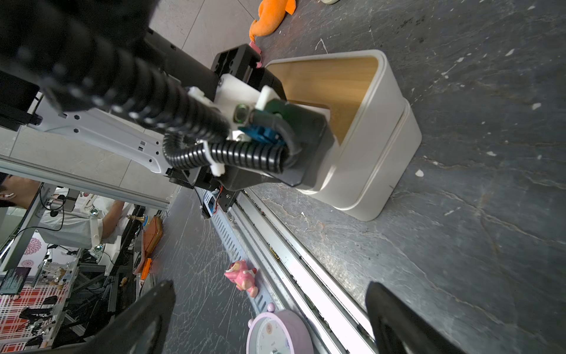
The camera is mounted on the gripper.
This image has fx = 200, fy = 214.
Seen from the wrist camera, the pink clock sits off the gripper axis vertically, at 18.2 centimetres down.
The approach depth from the fingertips to the pink clock is about 7.5 centimetres.
The left/right displacement of the pink figurine relative to the tool tip is 5.3 centimetres to the left.
The estimated depth of the pink figurine from the camera is 31.4 centimetres.
Laterally, the pink clock lies away from the gripper tips by 0.5 centimetres to the right.
